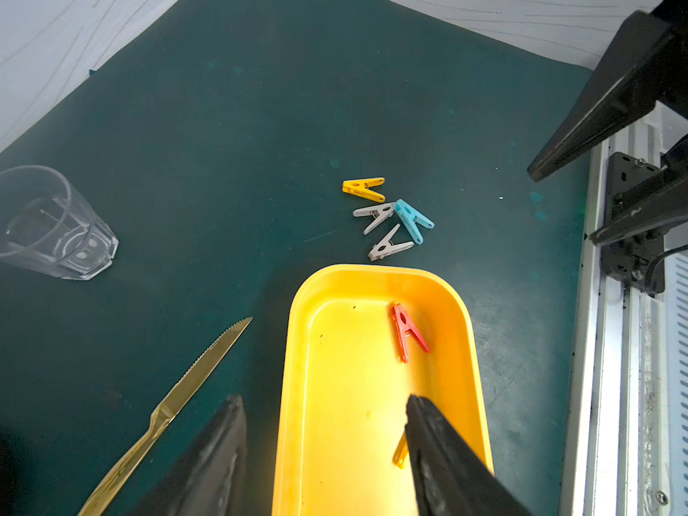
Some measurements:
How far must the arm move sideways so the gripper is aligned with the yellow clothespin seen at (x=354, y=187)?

32 mm right

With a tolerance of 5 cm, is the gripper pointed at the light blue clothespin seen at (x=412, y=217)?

no

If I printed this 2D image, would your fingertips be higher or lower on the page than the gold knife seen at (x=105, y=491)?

higher

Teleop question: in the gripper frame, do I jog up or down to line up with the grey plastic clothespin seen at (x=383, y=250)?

down

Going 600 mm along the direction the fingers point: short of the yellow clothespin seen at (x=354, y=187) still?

no

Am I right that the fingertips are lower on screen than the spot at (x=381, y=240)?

yes

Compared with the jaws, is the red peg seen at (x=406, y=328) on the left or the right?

right

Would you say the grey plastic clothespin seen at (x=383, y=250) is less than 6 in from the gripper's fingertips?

no

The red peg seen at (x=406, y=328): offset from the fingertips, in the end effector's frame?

83 mm right, then 120 mm down, then 179 mm forward

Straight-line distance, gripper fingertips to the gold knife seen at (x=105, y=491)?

279 mm

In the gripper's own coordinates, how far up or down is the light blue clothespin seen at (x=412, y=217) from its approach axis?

36 mm down

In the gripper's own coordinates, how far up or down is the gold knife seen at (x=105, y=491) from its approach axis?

192 mm down

